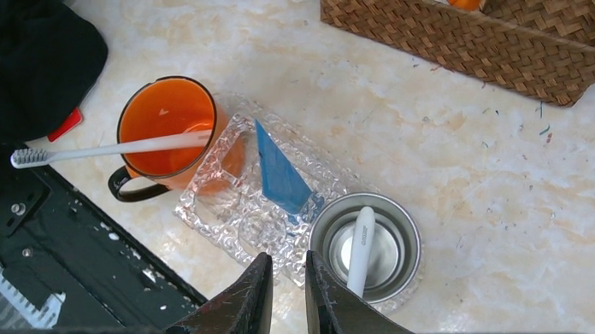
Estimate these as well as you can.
From the camera's view, which way would the round orange mug @ (171, 108) have to be slid to move it away from the gripper, right or left?
Answer: left
Moving the brown wicker divided basket @ (539, 46) away from the photo's centre by pushing: which side is the pusher on, left or right?
Answer: left
Relative to the round orange mug @ (171, 108), is steering to the right a move away from or toward it?
Answer: away from
